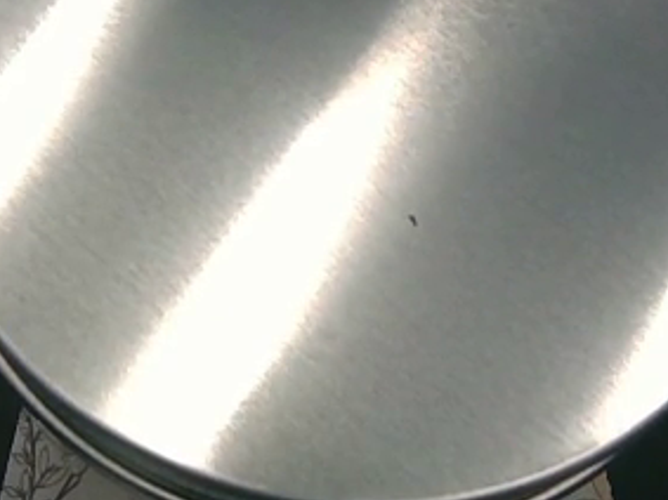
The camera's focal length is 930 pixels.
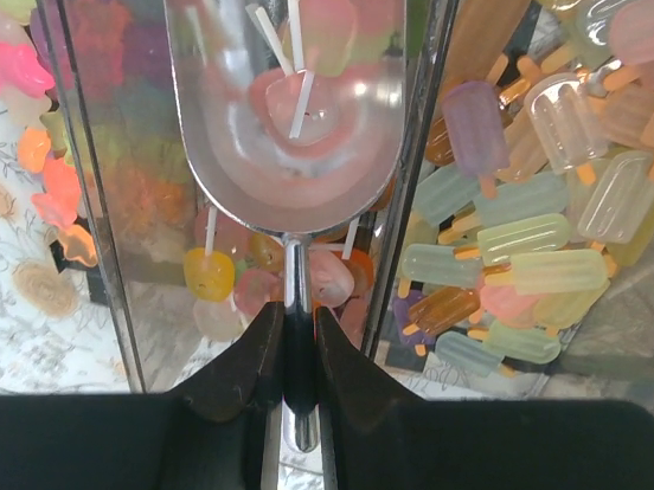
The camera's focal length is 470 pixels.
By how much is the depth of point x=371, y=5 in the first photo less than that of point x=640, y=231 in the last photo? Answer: 0.059 m
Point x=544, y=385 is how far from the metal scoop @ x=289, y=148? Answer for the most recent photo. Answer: 0.158 m
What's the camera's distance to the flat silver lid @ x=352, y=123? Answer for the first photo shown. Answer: 0.083 m
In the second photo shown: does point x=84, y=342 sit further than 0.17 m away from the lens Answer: yes
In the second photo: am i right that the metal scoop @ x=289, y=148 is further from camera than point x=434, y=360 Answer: no
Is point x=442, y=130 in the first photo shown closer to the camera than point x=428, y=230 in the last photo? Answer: yes
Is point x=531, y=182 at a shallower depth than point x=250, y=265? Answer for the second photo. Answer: yes
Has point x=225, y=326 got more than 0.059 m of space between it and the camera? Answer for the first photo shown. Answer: yes
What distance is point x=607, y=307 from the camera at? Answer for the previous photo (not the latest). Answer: 0.080 m
